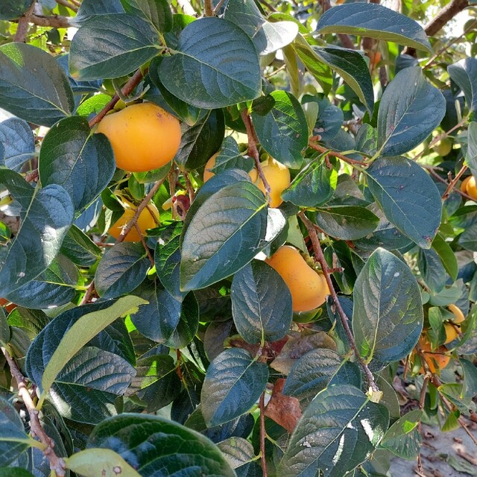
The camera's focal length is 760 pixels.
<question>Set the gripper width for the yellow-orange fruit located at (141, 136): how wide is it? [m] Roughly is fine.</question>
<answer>0.07 m.</answer>
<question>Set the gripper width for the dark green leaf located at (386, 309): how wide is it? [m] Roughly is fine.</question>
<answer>0.06 m.</answer>
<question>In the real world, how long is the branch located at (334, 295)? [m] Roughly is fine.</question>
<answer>0.18 m.</answer>
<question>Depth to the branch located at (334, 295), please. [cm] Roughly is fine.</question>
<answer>68 cm.</answer>
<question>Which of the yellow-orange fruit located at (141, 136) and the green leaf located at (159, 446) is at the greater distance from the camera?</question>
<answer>The yellow-orange fruit.</answer>
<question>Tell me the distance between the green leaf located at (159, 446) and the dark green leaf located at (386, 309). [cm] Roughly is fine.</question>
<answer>23 cm.</answer>
